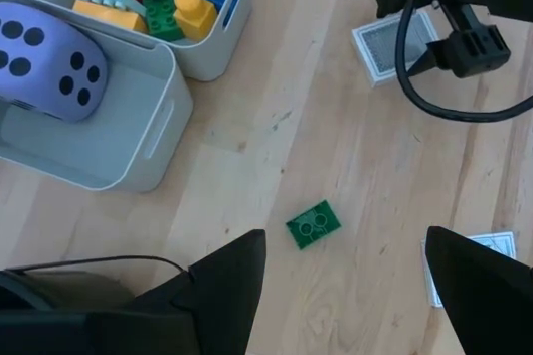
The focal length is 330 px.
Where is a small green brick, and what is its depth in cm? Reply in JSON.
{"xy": [312, 225], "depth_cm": 32.4}
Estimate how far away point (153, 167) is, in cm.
30.6
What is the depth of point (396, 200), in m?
0.35
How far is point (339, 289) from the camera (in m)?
0.33
